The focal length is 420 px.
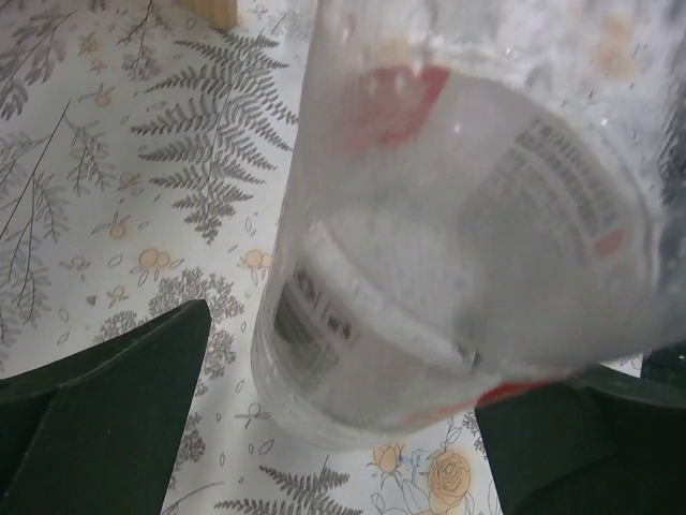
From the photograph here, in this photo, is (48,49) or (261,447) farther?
(48,49)

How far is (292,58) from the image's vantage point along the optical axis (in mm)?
297

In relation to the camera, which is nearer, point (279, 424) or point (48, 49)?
point (279, 424)

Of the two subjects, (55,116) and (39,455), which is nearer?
(39,455)

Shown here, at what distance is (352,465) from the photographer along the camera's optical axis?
233mm

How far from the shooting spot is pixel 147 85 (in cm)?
27.0

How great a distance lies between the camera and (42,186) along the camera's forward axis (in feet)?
0.789

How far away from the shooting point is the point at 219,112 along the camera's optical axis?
275 millimetres

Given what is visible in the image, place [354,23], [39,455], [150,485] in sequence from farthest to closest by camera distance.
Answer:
[354,23] → [150,485] → [39,455]

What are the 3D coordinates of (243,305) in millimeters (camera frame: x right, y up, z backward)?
(-53, -25, -245)

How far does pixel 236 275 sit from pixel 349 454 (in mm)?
121

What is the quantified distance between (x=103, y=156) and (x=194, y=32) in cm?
10.9

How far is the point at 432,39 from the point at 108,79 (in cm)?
28.1

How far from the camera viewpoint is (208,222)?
25.4 cm

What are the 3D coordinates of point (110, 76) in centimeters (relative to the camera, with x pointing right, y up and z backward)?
(-14.3, 11.8, -26.7)

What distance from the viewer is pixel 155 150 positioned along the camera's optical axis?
0.259m

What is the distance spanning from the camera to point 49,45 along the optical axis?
0.264 metres

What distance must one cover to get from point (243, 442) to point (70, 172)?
0.186 m

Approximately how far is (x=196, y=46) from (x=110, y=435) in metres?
0.272

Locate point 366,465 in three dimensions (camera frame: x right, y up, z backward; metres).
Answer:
(0.018, -0.114, -0.234)

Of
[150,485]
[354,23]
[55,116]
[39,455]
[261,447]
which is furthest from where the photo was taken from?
[354,23]

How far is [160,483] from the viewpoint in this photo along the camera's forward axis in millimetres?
114

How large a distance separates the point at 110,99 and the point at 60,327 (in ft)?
0.471
